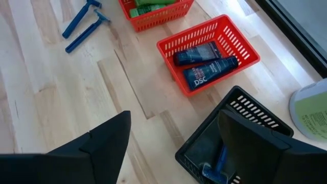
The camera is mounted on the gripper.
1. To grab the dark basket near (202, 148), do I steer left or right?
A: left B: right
B
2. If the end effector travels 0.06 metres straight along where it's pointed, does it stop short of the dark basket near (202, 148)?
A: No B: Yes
B
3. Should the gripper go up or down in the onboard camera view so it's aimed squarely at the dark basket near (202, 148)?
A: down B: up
A
